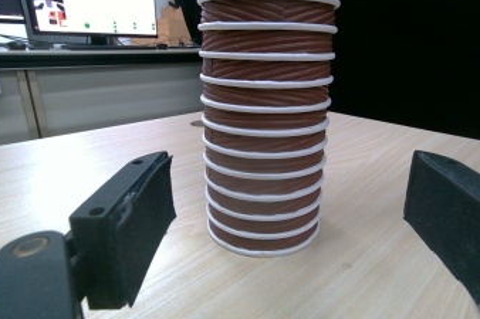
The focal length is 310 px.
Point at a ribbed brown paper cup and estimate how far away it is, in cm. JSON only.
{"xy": [267, 29], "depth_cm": 16.0}
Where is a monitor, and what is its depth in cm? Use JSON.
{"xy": [98, 9], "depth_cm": 156.7}
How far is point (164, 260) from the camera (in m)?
0.202
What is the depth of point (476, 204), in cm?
7.3
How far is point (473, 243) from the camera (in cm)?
7.4
